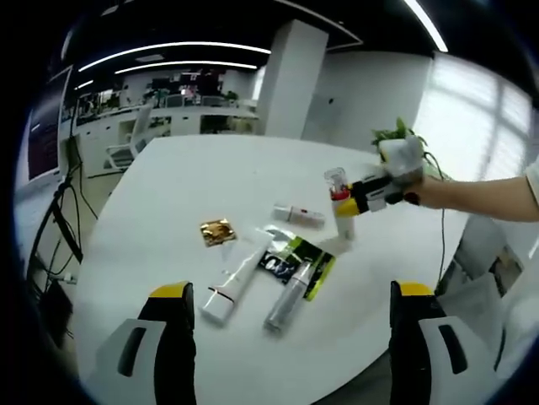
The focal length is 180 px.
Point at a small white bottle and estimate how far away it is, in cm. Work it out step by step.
Position in the image: (299, 216)
Edges: (273, 210), (324, 223)
Span in pixels = sqrt((324 - 273)^2 + (223 - 210)^2) = 53 px
True span ≈ 12.3 cm
Depth = focal length * true span / span in pixels = 180 * 12.3 / 53 = 41.8 cm
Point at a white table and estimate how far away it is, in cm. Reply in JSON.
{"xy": [185, 177], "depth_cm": 47.5}
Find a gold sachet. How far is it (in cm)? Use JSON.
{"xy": [217, 231], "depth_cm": 33.4}
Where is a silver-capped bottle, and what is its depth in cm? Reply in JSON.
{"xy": [288, 296], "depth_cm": 22.2}
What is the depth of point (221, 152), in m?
0.704
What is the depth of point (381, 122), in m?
2.171
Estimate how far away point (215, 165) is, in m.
0.583
